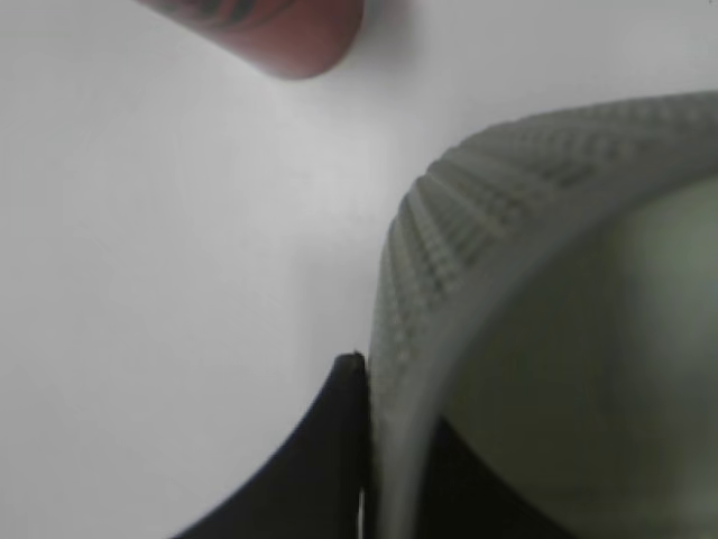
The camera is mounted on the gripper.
(1) Point to the basket wall.
Solution: (414,372)
(2) The spot at (136,237) is it farther from camera than the spot at (361,431)?
Solution: yes
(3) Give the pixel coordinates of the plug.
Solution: plug not found
(4) Are the camera and the spot at (220,390) more than 20 inches apart?
Solution: no
